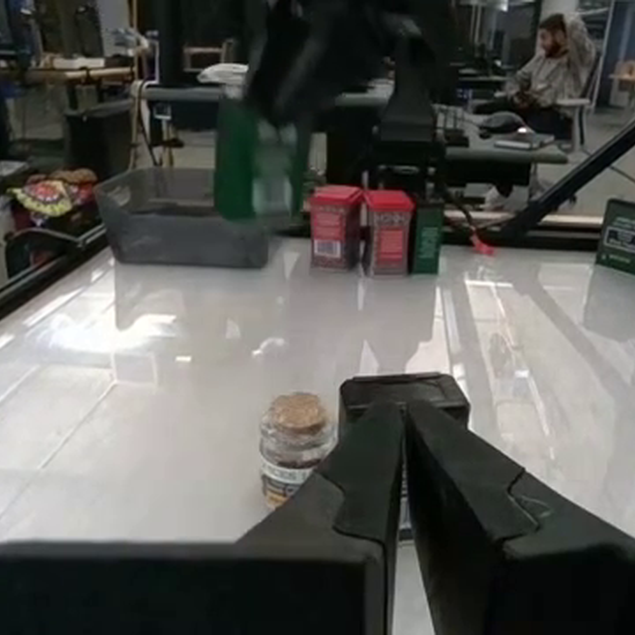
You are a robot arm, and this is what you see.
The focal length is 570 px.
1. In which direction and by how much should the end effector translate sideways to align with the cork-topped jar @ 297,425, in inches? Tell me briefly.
Laterally, the cork-topped jar @ 297,425 lies away from the gripper tips by 1.4 inches left.
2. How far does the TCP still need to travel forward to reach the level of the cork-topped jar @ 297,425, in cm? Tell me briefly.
The gripper's remaining advance to be level with the cork-topped jar @ 297,425 is 14.8 centimetres.
